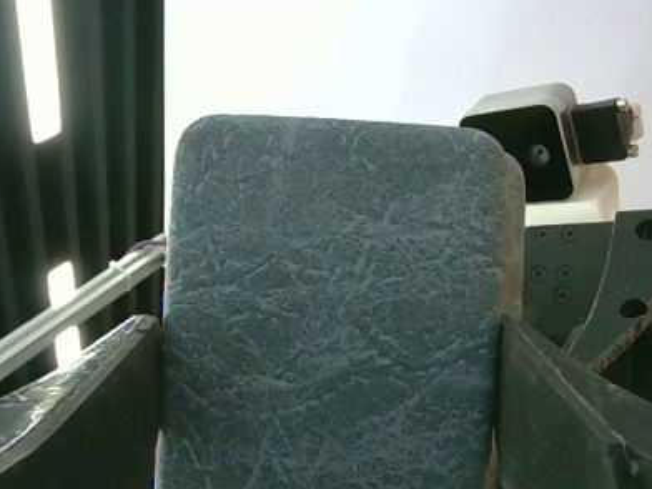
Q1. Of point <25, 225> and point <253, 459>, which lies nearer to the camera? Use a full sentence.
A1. Between point <25, 225> and point <253, 459>, the one more in the foreground is point <253, 459>.

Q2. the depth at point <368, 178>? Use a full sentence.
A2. The camera is separated from point <368, 178> by 13.4 cm.

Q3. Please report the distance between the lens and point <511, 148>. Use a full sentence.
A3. From the viewpoint of this photo, point <511, 148> is 27.7 cm away.

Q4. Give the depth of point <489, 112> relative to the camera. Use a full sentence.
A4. Point <489, 112> is at a depth of 27.6 cm.

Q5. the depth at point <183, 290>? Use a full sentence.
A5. The picture puts point <183, 290> at a depth of 13.6 cm.

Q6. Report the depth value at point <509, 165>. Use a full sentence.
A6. In this image, the depth of point <509, 165> is roughly 13.5 cm.

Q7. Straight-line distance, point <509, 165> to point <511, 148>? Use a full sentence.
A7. In the real scene, point <509, 165> and point <511, 148> are separated by 14.8 cm, point to point.

